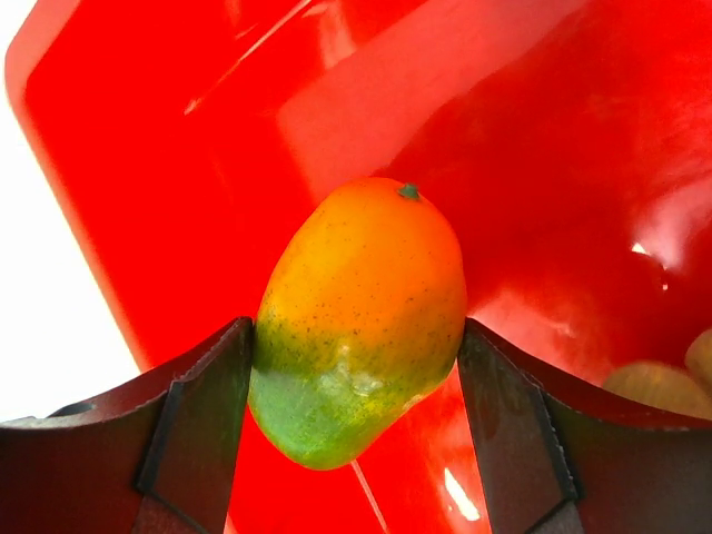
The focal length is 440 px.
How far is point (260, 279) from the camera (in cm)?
22.2
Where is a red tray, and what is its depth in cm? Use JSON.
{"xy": [501, 110], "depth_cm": 15.6}
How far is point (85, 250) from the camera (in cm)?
16.9
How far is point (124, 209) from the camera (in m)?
0.178
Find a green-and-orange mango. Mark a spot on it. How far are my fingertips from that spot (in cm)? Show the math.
Where the fingertips would meet: pixel (355, 328), depth: about 14.9 cm
Green-and-orange mango: pixel (362, 312), depth: about 11.5 cm
Forward = object depth - fingertip depth = 11.5 - 14.9 = -3.4 cm
Right of the fingertips: about 0.2 cm
Down from the fingertips: about -0.9 cm
Straight-line distance = sqrt(forward^2 + right^2 + down^2) = sqrt((-3.4)^2 + 0.2^2 + (-0.9)^2) = 3.5 cm
